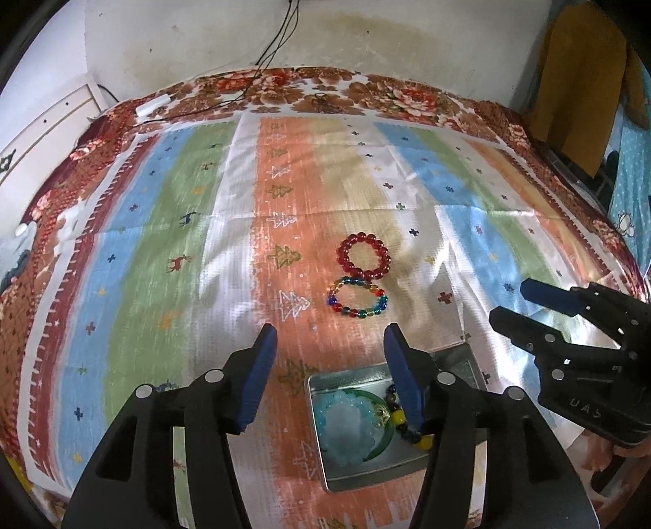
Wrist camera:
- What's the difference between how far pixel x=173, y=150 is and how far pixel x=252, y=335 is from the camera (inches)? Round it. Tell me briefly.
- Around 8 inches deeper.
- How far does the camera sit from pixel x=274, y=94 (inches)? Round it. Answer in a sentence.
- The depth is 26 inches.
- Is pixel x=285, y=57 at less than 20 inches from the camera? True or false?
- false
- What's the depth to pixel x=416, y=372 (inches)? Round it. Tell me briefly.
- About 3 inches from the camera.
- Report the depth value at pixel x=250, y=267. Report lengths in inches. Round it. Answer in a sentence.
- It's 12 inches away.
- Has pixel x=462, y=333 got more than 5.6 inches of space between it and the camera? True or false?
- true
